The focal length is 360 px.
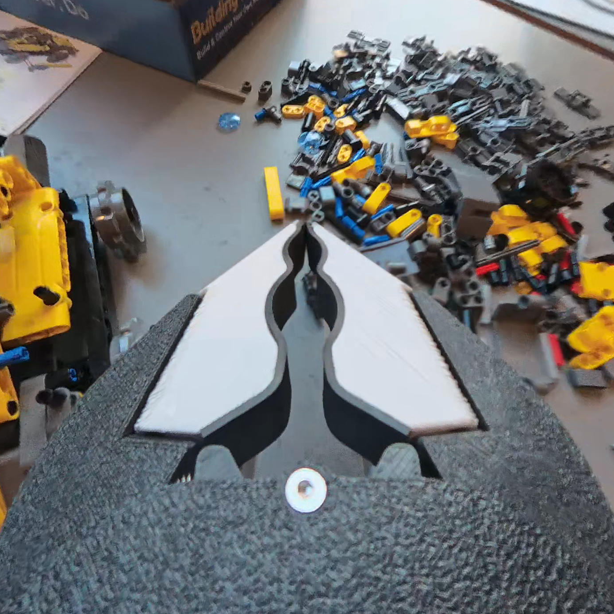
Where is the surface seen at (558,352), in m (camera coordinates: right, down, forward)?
(0.129, 0.021, 0.186)

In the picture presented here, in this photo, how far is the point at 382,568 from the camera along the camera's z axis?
0.160 ft

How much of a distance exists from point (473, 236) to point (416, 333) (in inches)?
6.02

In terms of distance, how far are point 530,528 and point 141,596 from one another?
1.97 inches

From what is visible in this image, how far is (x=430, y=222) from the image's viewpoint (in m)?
0.210

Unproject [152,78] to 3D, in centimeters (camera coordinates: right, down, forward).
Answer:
(-11.9, -17.8, 25.3)

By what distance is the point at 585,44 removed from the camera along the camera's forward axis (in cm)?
31.4

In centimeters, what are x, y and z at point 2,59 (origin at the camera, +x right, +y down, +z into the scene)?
(-23.0, -18.8, 24.6)

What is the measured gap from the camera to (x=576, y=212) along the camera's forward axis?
0.229 meters

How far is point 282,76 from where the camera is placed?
0.868ft

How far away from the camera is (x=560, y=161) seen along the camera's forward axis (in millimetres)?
230

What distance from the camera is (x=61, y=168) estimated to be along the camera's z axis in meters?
0.215

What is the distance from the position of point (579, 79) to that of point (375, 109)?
0.662ft

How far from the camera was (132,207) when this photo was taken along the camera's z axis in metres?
0.188

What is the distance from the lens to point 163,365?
0.078 meters
